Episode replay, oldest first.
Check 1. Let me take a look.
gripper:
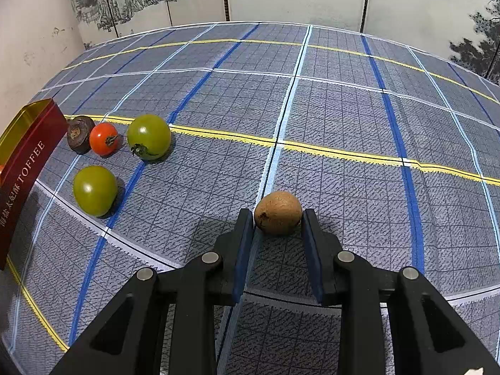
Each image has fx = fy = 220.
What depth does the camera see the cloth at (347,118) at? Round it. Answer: 0.19 metres
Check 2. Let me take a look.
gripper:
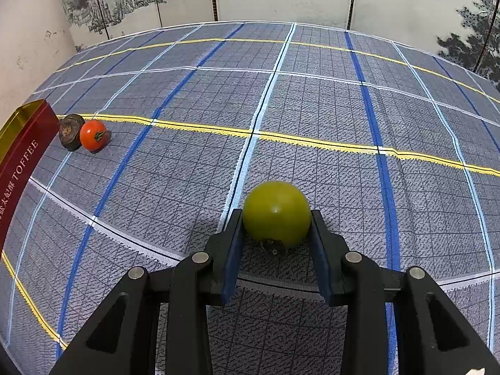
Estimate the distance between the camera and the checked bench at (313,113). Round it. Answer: 0.19 metres
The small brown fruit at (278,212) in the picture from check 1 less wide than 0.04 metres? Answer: yep
